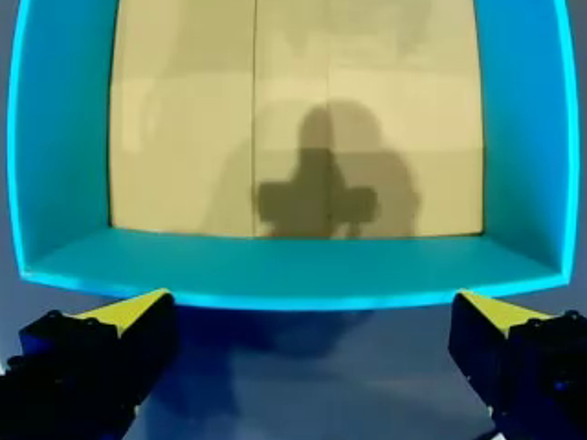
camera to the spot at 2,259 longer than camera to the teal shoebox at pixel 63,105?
yes

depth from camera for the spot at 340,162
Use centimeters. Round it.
Estimated at 33 centimeters.

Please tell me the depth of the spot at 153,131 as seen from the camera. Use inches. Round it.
13 inches from the camera.

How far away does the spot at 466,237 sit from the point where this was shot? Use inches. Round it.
Roughly 13 inches from the viewpoint.

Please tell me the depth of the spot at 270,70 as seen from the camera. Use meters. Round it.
Approximately 0.32 meters.

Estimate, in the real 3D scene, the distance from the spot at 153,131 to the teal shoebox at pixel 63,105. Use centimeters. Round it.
Estimated: 9 centimeters.

